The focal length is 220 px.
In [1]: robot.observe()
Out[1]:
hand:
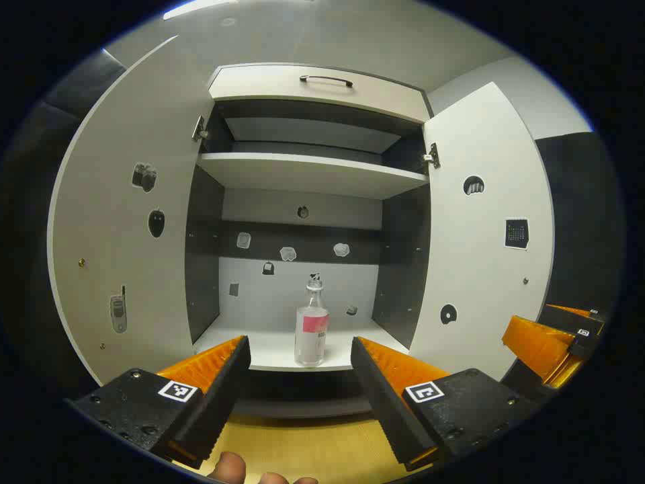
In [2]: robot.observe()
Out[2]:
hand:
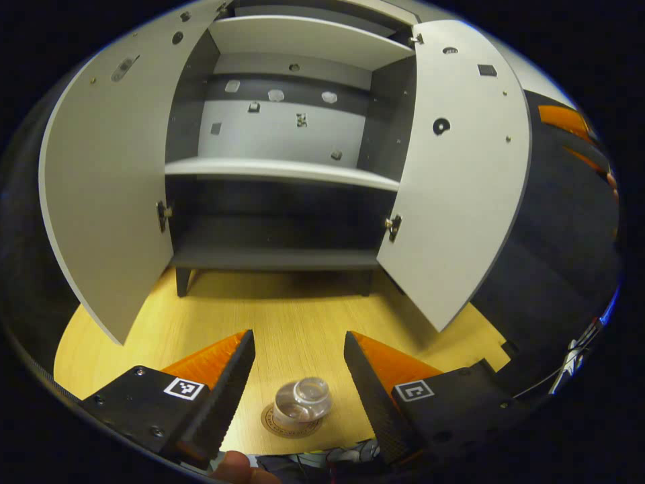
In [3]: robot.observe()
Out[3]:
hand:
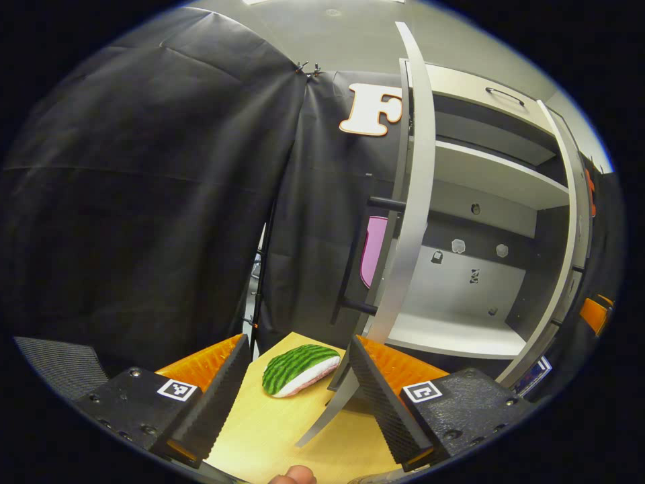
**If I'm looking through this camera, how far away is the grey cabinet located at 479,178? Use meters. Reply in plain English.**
I'd estimate 0.420 m.

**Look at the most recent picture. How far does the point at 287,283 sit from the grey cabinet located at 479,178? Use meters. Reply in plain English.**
I'd say 0.832 m.

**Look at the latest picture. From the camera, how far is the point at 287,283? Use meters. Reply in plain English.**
Approximately 0.901 m.

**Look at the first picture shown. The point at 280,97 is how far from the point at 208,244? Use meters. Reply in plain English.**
They're about 0.440 m apart.

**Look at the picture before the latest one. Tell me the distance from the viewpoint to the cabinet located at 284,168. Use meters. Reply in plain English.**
Around 0.349 m.

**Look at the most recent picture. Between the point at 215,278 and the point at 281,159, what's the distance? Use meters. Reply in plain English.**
I'd say 0.627 m.

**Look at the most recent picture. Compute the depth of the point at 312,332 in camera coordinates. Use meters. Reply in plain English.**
It's about 0.871 m away.

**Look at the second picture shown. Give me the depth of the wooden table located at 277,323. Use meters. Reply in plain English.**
Roughly 0.394 m.

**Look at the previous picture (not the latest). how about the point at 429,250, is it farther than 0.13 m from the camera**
yes

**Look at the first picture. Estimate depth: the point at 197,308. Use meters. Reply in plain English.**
The camera is 0.409 m from the point at 197,308.

